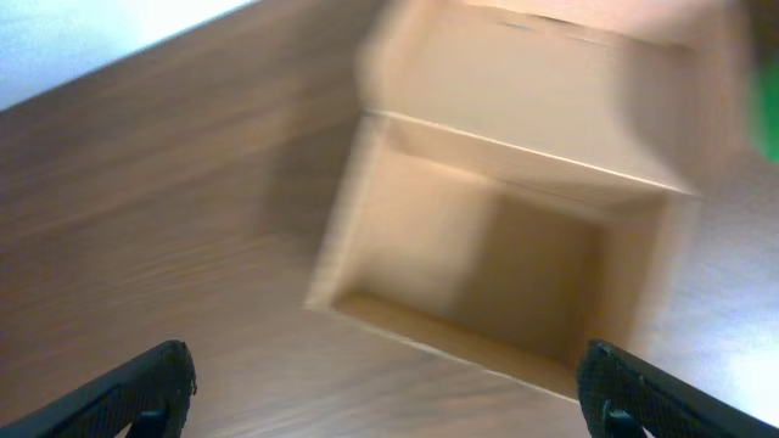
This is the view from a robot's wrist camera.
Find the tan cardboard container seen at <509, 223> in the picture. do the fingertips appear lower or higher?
The fingertips are lower in the picture.

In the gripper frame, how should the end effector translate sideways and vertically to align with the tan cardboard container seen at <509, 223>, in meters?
You'd move 0.101 meters to the right and 0.077 meters down.

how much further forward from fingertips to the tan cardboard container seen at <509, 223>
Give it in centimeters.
Looks like 22.9 centimeters.

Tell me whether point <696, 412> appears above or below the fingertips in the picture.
Point <696, 412> appears below the fingertips in the picture.

